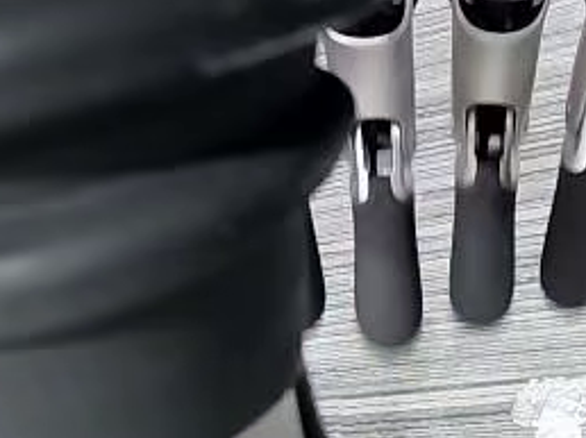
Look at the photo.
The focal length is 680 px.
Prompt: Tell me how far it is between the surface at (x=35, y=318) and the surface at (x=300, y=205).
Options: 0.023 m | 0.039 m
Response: 0.023 m

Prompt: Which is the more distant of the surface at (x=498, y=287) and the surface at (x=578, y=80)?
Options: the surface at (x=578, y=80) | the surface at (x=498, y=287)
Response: the surface at (x=498, y=287)

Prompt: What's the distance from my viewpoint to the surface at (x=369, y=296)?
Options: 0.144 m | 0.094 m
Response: 0.144 m

